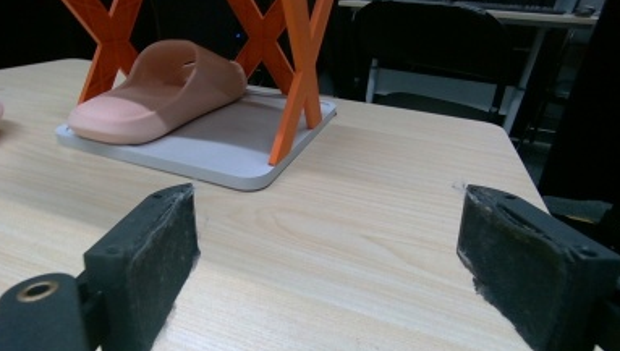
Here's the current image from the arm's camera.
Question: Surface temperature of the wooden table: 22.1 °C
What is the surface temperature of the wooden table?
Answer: 22.1 °C

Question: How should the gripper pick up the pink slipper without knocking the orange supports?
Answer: Grip it gently by its strap or side and draw it out slowly, keeping clear of the supports.

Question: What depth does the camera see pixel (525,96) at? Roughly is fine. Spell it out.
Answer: One thousand nine hundred seventeen millimetres.

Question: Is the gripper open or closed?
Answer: It is open.

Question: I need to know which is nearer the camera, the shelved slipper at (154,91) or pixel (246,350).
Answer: Pixel (246,350).

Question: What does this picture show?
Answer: A robot gripper faces a light wood table where a pink slipper rests on a grey base between orange X-shaped supports.

